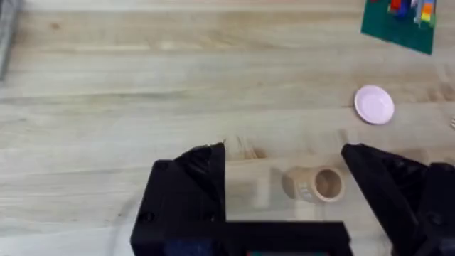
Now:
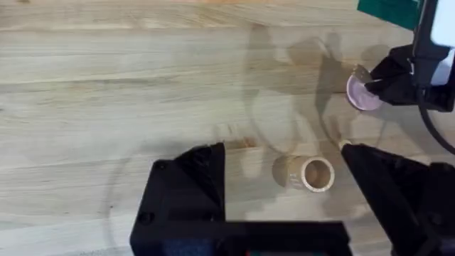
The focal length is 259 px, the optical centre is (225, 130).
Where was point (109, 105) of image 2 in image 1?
[123, 117]
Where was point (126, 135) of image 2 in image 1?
[138, 145]
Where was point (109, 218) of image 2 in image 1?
[116, 227]
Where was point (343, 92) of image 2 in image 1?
[351, 105]
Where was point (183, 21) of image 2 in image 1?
[196, 43]
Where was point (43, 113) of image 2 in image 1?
[62, 123]
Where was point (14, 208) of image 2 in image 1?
[25, 214]
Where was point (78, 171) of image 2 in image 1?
[90, 179]
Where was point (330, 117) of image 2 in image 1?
[340, 131]
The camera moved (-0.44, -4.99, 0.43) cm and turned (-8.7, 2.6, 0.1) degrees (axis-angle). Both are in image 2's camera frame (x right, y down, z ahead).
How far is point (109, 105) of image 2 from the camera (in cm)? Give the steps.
Same point in image 1: (123, 117)
Lens distortion: small
Corrected for the turn = (123, 117) rotated by (8.7, -2.6, -0.1) degrees = (107, 76)
Shift in y = 76 − 105 = -29 px
Pixels from centre = 76 − 130 = -54 px
Depth = (focal length × move down − pixels from centre × move ahead) / shift = (259 × (-4.99) − (-54) × 0.43) / (-29) = (-1292.41 − (-23.22)) / (-29) = -1269.19 / (-29) = 43.8 cm
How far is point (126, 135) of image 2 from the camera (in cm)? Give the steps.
Same point in image 1: (138, 145)
Lens distortion: small
Corrected for the turn = (138, 145) rotated by (8.7, -2.6, -0.1) degrees = (124, 106)
Shift in y = 106 − 135 = -29 px
Pixels from centre = 106 − 130 = -24 px
Depth = (focal length × move down − pixels from centre × move ahead) / shift = (259 × (-4.99) − (-24) × 0.43) / (-29) = (-1292.41 − (-10.32)) / (-29) = -1282.09 / (-29) = 44.2 cm
